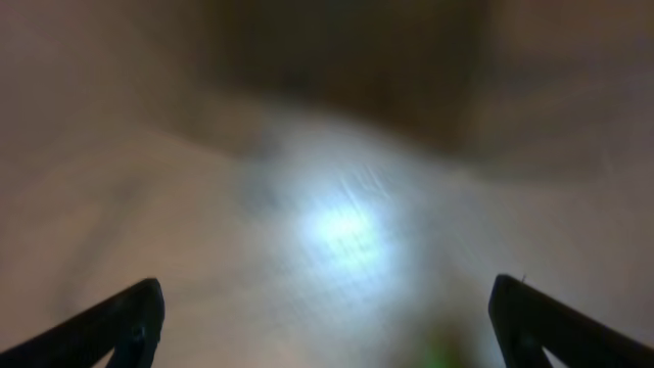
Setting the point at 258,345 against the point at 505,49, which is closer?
the point at 505,49

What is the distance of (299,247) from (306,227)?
10 mm

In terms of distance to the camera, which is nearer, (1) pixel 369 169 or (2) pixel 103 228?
(1) pixel 369 169

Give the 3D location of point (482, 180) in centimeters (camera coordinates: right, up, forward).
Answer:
(6.1, 0.1, 12.7)

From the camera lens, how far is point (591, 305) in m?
0.134

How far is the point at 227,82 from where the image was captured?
12.9 centimetres

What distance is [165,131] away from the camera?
138 mm

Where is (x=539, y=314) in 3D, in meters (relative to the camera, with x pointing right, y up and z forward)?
(0.047, -0.029, 0.072)

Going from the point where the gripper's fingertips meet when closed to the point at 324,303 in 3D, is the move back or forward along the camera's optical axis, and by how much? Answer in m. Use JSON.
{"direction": "forward", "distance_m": 0.056}

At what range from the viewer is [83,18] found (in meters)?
0.131

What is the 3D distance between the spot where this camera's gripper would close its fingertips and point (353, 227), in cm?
4.9

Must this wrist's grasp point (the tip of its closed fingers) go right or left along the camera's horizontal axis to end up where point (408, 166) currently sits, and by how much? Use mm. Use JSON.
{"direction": "right", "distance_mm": 33}

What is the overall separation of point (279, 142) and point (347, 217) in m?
0.042

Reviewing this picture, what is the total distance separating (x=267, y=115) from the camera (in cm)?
13.0

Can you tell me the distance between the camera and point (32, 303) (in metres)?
0.171

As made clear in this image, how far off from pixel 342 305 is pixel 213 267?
0.205 ft

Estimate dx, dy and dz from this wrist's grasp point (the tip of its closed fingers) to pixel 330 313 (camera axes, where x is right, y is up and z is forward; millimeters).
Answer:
(3, -25, 57)

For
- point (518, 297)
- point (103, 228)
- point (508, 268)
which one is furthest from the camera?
point (103, 228)

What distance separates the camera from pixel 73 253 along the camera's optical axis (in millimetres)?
161

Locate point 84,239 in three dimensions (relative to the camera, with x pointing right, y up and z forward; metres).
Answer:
(-0.116, -0.028, 0.159)

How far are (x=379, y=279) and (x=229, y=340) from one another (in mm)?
81

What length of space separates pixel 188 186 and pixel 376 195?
0.082 meters

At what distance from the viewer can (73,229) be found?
15.8 cm

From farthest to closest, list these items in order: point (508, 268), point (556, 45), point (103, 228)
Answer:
point (103, 228)
point (508, 268)
point (556, 45)

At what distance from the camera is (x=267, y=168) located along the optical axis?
138mm

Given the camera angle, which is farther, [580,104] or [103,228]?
[103,228]

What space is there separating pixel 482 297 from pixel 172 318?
145 millimetres
